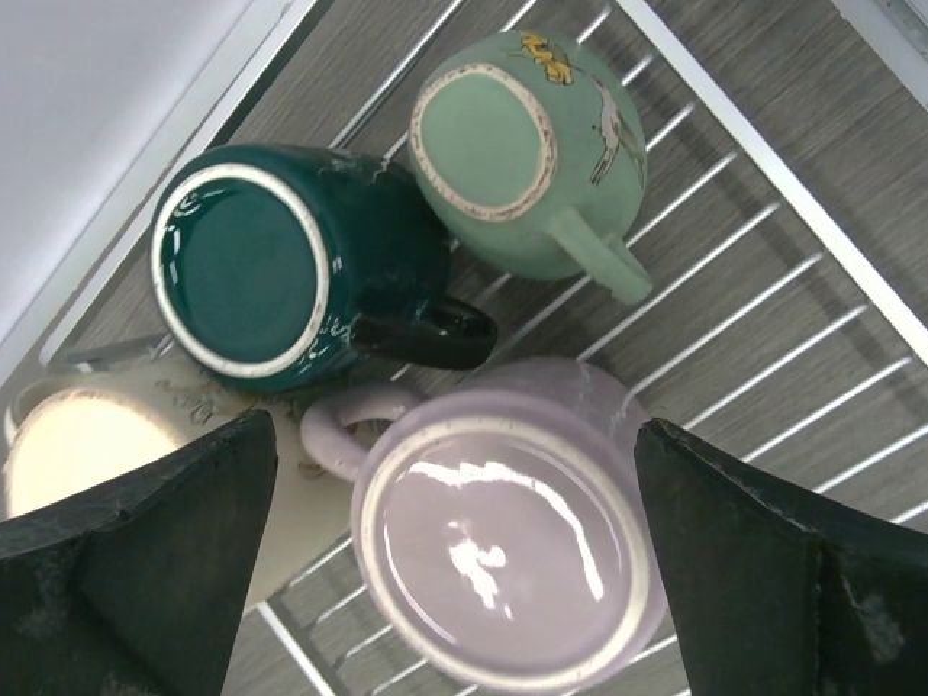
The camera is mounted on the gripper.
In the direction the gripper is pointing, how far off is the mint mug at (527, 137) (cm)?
about 8.9 centimetres
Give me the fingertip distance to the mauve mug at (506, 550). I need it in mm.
about 59 millimetres
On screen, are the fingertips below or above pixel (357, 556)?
above
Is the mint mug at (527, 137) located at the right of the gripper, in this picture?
yes
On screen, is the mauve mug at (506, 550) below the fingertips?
yes
